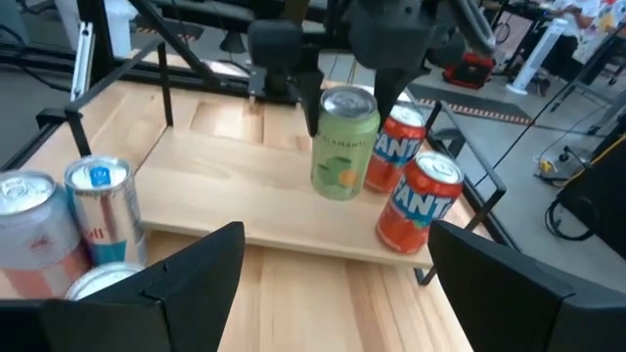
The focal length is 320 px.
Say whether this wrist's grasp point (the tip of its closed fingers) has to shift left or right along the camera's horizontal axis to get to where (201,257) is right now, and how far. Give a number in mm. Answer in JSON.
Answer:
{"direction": "left", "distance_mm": 37}

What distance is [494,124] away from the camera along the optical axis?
303.1 centimetres

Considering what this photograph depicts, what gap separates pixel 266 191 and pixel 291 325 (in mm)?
173

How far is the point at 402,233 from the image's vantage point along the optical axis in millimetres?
375

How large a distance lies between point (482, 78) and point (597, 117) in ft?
4.675

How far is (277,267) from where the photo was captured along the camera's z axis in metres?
0.399

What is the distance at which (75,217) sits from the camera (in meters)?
0.285

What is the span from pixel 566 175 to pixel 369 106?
9.582 feet

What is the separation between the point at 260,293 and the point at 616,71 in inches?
220.53

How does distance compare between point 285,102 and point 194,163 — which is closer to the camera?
point 194,163

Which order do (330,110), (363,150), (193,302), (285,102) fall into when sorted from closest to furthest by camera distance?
(193,302), (330,110), (363,150), (285,102)

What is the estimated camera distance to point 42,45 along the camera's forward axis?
65.8 cm

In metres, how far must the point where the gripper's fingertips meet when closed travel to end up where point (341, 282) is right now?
0.316

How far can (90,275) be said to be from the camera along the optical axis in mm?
219

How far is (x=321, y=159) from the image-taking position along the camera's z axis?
33.5cm

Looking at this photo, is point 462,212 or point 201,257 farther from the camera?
point 462,212

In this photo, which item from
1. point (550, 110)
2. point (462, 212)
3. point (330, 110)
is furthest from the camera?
point (550, 110)

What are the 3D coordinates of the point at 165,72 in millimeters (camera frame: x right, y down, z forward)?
(-208, -152, 453)

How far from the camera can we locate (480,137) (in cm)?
274.4

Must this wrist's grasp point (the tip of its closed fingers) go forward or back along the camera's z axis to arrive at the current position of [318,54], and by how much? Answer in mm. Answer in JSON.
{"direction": "forward", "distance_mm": 153}

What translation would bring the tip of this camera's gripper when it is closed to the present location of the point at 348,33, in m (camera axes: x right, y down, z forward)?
(0.019, -0.133, 0.140)

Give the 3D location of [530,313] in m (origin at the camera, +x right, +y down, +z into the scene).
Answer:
(0.045, 0.027, 0.064)

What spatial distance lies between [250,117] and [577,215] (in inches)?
90.15

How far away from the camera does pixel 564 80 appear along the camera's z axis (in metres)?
4.026

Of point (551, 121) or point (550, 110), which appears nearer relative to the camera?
point (551, 121)

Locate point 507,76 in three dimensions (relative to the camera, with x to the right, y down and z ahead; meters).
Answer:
(2.505, -1.298, 4.013)

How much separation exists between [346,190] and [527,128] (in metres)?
3.210
